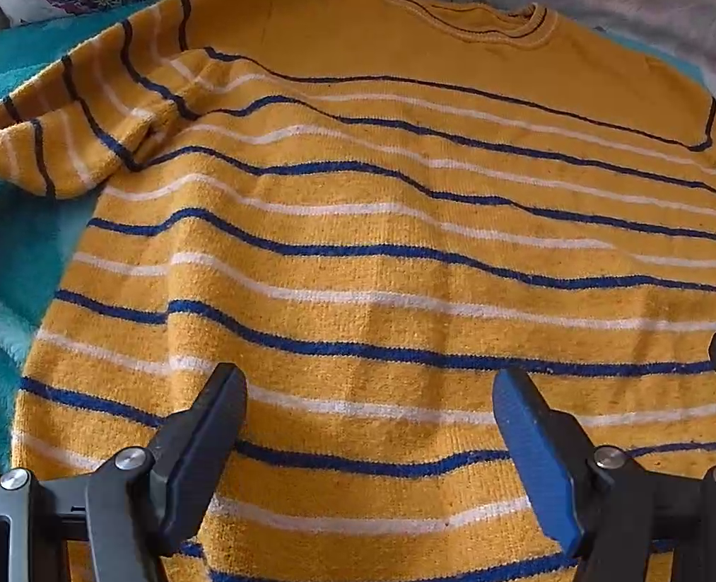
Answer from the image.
Input: What's the z-distance of pixel (700, 319) from the camera?
Output: approximately 16.1 cm
Input: How much distance separates the camera from pixel (565, 445)?
Output: approximately 7.7 cm
Input: In this picture, how far from the camera is pixel (550, 480)?
Output: approximately 7.4 cm
Input: Which sits in front relative to the camera, pixel (22, 207) or pixel (382, 39)?
Output: pixel (22, 207)
